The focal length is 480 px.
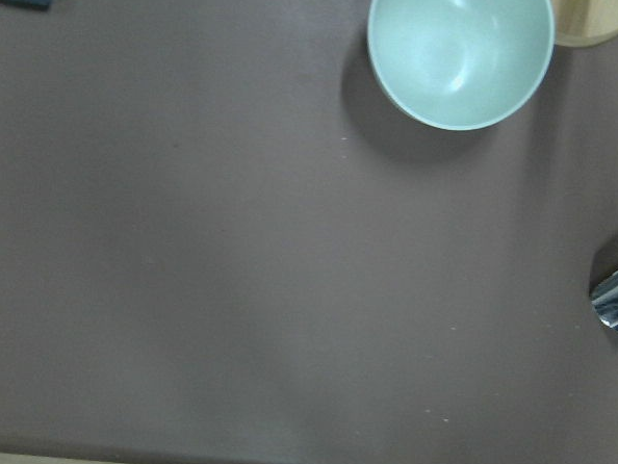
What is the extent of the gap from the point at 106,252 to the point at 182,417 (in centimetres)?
14.8

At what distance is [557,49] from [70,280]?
0.431 meters

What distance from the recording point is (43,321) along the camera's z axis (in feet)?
1.234

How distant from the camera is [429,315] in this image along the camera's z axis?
40.7 cm

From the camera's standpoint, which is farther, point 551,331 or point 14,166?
point 551,331

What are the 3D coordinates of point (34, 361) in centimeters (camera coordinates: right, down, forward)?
(-21.5, 10.2, 37.9)

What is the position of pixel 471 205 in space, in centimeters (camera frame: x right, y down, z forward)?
(13.6, -2.2, 39.9)

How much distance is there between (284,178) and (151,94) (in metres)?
0.118

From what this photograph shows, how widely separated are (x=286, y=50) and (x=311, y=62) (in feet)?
0.070

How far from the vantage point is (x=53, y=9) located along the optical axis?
35.3 centimetres

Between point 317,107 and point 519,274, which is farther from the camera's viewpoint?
point 519,274

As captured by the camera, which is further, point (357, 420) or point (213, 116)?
point (357, 420)

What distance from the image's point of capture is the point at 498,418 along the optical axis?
1.391ft

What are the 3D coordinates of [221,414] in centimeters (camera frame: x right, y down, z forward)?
(-7.3, 15.1, 39.8)

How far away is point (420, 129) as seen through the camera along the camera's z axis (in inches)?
15.29

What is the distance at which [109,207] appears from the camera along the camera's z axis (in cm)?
37.2

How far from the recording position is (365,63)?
37.9 centimetres

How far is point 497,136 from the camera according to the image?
0.395 meters

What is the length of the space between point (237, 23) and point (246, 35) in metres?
0.011

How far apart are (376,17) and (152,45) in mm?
166

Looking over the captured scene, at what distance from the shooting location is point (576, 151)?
1.322ft
